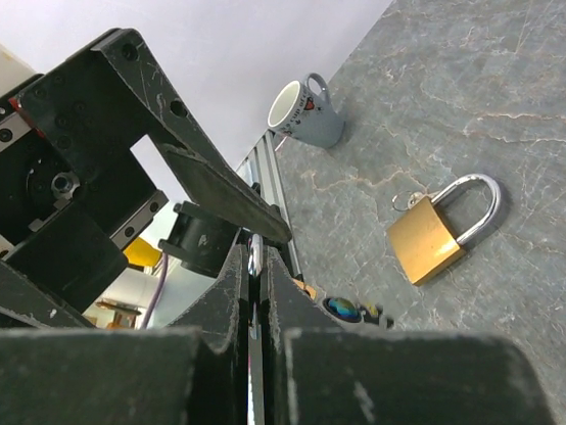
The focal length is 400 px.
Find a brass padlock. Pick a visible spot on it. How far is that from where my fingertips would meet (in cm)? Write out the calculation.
Where the fingertips would meet: pixel (257, 257), depth: about 14.9 cm
Brass padlock: pixel (424, 245), depth: about 33.4 cm
Forward = object depth - fingertip depth = 33.4 - 14.9 = 18.5 cm
Right of the fingertips: about 13.8 cm
Down from the fingertips: about 1.7 cm
Distance = sqrt(forward^2 + right^2 + down^2) = sqrt(18.5^2 + 13.8^2 + 1.7^2) = 23.1 cm
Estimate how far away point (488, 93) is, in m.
0.360
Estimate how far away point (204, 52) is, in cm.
67.2
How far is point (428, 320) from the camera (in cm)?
32.0
